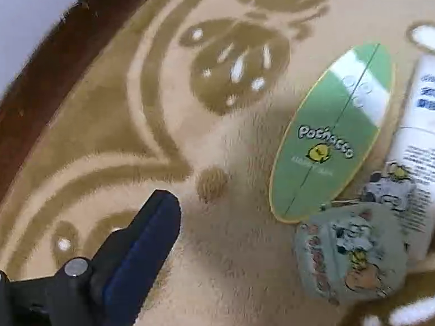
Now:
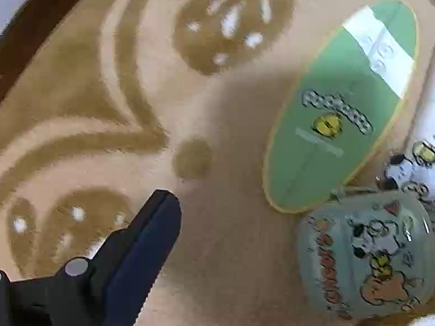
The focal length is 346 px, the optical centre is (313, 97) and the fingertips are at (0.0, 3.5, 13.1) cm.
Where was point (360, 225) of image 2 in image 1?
[341, 229]
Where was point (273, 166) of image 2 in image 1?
[276, 187]
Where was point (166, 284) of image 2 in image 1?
[192, 284]
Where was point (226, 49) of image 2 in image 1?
[235, 92]
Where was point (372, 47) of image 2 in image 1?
[354, 85]
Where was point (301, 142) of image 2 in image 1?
[298, 167]
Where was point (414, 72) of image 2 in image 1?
[390, 105]
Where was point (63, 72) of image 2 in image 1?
[95, 113]
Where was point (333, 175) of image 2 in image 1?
[323, 192]
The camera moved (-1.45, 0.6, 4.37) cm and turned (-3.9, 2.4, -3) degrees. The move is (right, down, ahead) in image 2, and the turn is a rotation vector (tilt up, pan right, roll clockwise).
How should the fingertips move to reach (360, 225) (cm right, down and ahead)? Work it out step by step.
In image 1: (341, 229)
Lens distortion: small
Corrected for the turn = (341, 229) rotated by (3.9, -2.4, 3) degrees = (320, 203)
Disparity in x = 320 - 360 = -40 px
Pixels from centre = 320 - 313 = 7 px
Depth = (focal length · move right - pixels from centre · move ahead) / disparity = (346 · (-1.45) - 7 · 4.37) / (-40) = (-501.7 - 30.59) / (-40) = -532.29 / (-40) = 13.3 cm
Right of the camera ≈ 1.9 cm
Down from the camera ≈ 5.2 cm
Offset = (right, down, depth) - fingertips = (1.9, 5.2, 13.3) - (0.0, 3.5, 13.1) = (1.9, 1.7, 0.2) cm
Would closing now pinch that exact spot? maybe
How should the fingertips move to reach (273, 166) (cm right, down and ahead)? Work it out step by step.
In image 1: (276, 187)
Lens distortion: small
Corrected for the turn = (276, 187) rotated by (3.9, -2.4, 3) degrees = (258, 160)
Disparity in x = 258 - 273 = -15 px
Pixels from centre = 258 - 313 = -55 px
Depth = (focal length · move right - pixels from centre · move ahead) / disparity = (346 · (-1.45) - (-55) · 4.37) / (-15) = (-501.7 - (-240.35)) / (-15) = -261.35 / (-15) = 17.4 cm
Right of the camera = (x - centre x) · depth / focal length = (273 - 313) · 17.4 / 346 = -2.0 cm
Down from the camera = (y - centre y) · depth / focal length = (166 - 97) · 17.4 / 346 = 3.5 cm
Offset = (right, down, depth) - fingertips = (-2.0, 3.5, 17.4) - (0.0, 3.5, 13.1) = (-2.0, 0.0, 4.3) cm
Would closing now pinch that exact spot? no
